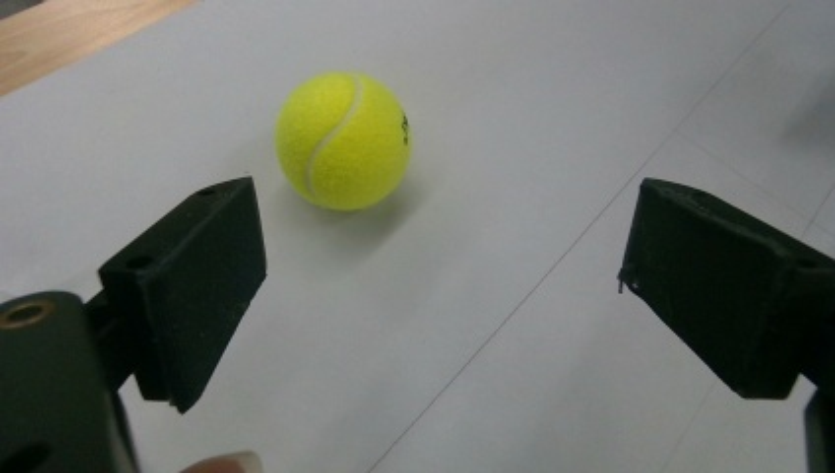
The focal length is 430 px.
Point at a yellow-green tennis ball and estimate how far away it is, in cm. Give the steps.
Location: (343, 144)
Edge pixels: (342, 73), (342, 209)
Size in the image = 209 - 73 = 136 px
Physical size ≈ 6.1 cm
Distance = focal length * physical size / size in the image = 430 * 6.1 / 136 = 19.3 cm
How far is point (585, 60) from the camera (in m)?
0.30
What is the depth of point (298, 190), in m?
0.20
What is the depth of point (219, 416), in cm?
17.9
